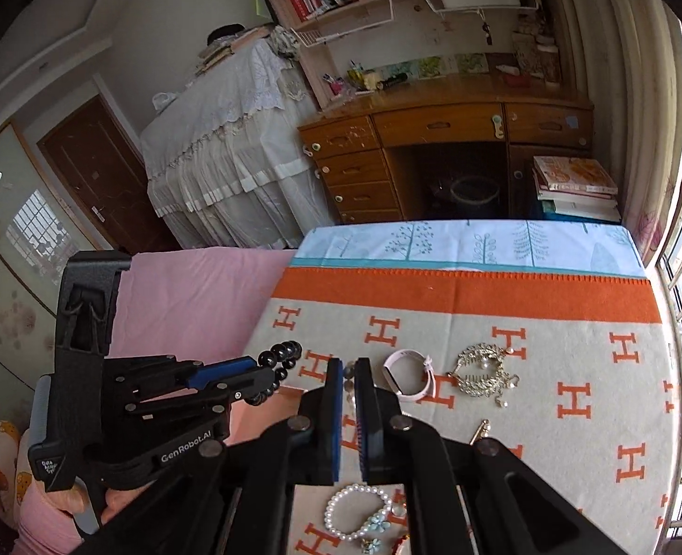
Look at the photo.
Question: Looking at this photo, what's the depth of the surface at column 517, row 236? In mm, please. A rough figure will do.
Answer: 406mm

Question: how much behind the surface at column 486, row 301 is the surface at column 444, row 73
In mm, please. A rough figure will do.
Answer: 743mm

Question: i need the depth for the surface at column 358, row 265
In mm, please. A rough figure will do.
Answer: 497mm

Question: Between the surface at column 517, row 236 and the surface at column 363, row 446, how far is it? In mm, please. A rough figure will do.
Answer: 455mm

